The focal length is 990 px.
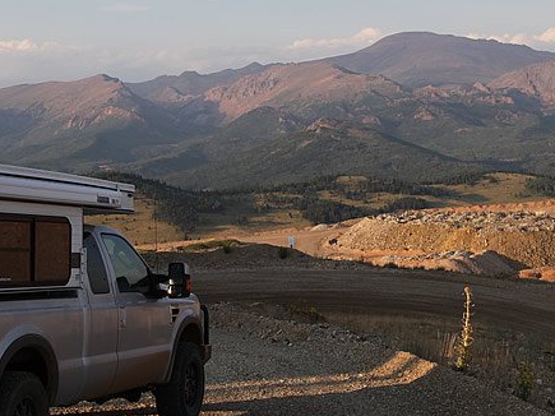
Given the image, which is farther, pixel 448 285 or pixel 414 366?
pixel 448 285

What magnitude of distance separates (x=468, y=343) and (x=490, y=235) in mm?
51449

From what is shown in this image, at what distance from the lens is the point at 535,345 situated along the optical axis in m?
22.4

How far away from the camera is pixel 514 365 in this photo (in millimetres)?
17294

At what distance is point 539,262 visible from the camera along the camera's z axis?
214ft

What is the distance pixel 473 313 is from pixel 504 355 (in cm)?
1147

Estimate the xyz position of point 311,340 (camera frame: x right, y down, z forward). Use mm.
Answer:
(703, 2650, 20132)

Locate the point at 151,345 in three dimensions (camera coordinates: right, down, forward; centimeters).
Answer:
(-149, 162, 1197)

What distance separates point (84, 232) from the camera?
11251mm

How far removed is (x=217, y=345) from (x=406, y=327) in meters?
5.72

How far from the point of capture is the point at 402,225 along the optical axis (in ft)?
244

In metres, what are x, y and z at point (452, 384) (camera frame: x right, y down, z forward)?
(2.62, 2.64, 14.87)

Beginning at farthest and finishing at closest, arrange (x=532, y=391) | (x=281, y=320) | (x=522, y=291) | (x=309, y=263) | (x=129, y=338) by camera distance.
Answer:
(x=309, y=263)
(x=522, y=291)
(x=281, y=320)
(x=532, y=391)
(x=129, y=338)

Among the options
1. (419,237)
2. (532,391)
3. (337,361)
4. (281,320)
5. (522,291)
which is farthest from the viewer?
(419,237)

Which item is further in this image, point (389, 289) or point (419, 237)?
point (419, 237)

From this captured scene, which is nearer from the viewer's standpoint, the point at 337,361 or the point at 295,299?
the point at 337,361

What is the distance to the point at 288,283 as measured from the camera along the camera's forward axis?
112 ft

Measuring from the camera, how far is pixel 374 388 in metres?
15.1

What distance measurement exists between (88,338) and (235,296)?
19.8 m

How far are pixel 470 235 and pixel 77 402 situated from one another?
195 feet

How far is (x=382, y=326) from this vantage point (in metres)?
23.3

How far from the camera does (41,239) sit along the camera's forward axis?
33.3ft

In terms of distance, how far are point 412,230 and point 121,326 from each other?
62.3 metres
